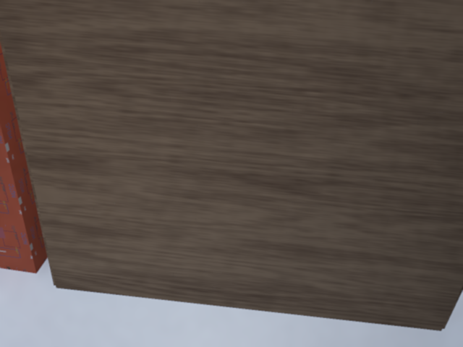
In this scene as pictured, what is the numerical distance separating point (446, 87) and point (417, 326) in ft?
0.927

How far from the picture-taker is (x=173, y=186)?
43.3 cm

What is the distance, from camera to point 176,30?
0.353 metres

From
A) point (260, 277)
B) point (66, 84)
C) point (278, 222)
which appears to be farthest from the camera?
point (260, 277)

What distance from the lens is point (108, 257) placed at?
19.33 inches

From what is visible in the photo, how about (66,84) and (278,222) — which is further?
(278,222)

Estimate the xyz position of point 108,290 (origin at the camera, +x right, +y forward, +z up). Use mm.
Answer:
(-141, 519, -134)

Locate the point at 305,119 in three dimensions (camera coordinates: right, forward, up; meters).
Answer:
(0.063, 0.383, 0.046)

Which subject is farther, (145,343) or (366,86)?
(145,343)

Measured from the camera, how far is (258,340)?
0.481 meters

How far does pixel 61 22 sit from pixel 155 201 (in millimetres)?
181

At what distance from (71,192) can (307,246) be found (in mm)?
241

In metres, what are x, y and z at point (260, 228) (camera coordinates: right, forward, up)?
(0.029, 0.450, -0.054)

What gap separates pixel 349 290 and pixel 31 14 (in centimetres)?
39.9

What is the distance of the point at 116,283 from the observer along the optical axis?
0.511 meters

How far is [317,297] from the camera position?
19.45 inches

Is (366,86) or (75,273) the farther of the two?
(75,273)

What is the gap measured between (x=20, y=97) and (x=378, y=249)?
36.5 cm

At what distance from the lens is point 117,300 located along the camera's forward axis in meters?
0.515

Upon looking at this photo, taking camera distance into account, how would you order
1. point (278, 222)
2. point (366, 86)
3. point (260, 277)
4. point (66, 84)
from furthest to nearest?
point (260, 277) → point (278, 222) → point (66, 84) → point (366, 86)

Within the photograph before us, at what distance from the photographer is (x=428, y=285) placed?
0.470 m

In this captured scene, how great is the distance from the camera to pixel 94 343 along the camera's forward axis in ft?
1.528

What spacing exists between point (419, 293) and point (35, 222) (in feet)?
1.422
